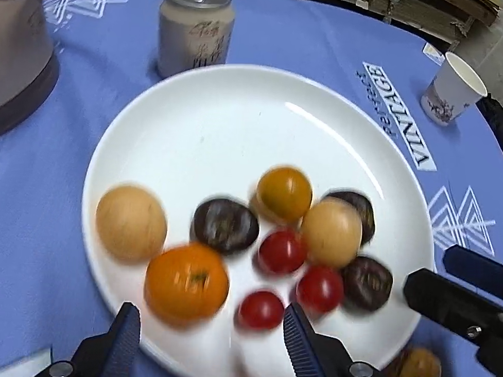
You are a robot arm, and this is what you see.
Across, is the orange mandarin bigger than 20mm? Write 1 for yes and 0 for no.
1
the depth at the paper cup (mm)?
277
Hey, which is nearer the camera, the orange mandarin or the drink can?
orange mandarin
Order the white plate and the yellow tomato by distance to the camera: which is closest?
yellow tomato
